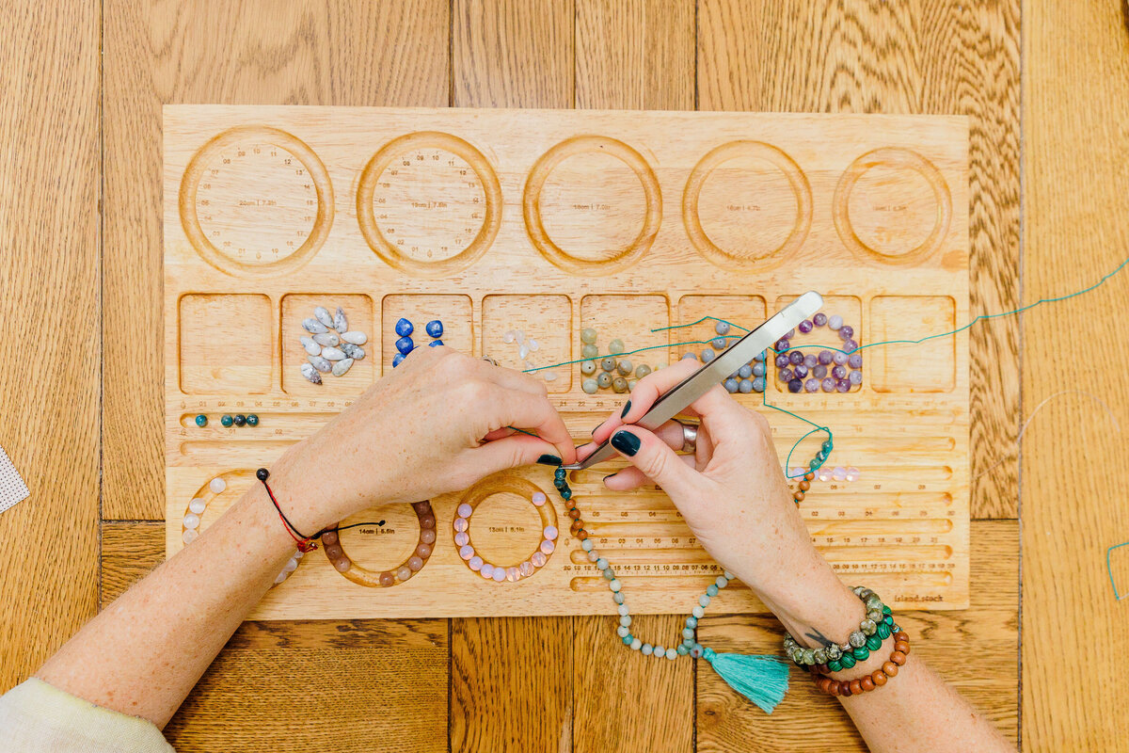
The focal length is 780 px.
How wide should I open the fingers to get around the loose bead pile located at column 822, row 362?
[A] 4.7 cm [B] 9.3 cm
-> A
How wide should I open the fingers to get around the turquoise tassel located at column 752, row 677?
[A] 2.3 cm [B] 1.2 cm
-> A
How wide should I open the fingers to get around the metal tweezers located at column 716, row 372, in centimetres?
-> 1.0 cm.
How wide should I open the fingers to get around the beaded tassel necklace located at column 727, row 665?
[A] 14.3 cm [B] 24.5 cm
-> A
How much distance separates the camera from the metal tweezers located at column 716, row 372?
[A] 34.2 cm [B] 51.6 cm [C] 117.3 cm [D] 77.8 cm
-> A
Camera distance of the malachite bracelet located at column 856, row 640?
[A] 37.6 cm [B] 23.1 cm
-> A
